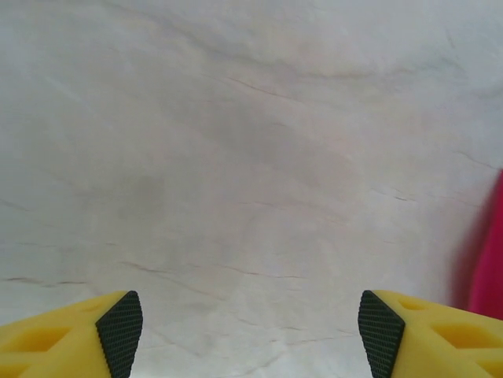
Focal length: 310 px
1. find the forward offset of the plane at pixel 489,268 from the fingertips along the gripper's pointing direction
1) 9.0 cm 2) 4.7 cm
1
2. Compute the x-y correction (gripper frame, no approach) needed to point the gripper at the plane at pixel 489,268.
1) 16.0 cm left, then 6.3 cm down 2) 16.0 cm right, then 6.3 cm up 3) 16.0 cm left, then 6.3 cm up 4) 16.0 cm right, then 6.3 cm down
4
